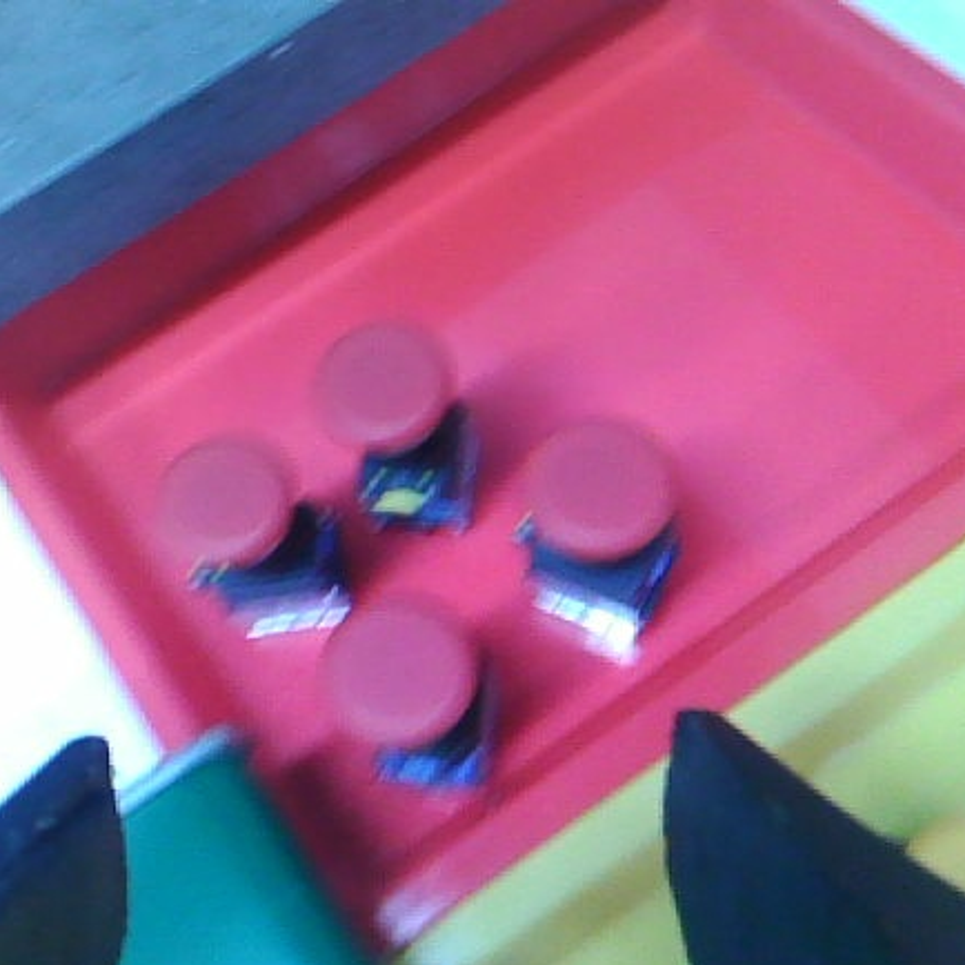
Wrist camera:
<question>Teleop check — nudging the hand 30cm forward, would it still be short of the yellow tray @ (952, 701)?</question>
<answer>Nope.</answer>
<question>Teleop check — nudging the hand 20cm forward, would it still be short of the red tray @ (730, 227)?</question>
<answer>Yep.</answer>
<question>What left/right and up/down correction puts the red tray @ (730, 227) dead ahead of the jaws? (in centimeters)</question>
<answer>11.5cm to the right, 2.8cm up.</answer>
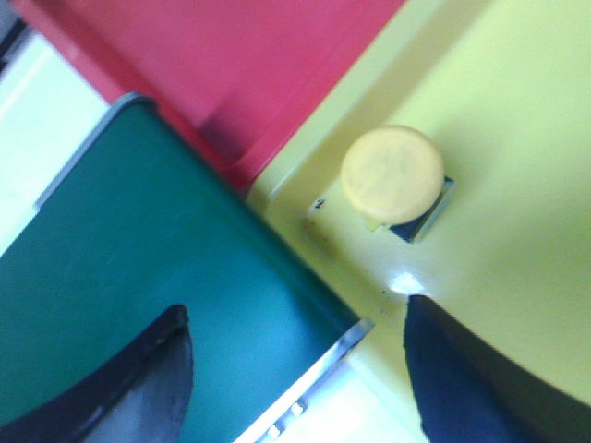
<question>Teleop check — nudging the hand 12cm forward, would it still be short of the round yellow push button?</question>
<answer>Nope.</answer>
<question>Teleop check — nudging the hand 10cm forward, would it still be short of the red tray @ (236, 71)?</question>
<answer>Yep.</answer>
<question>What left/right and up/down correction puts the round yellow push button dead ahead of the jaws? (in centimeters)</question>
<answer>3.4cm to the right, 2.7cm up.</answer>
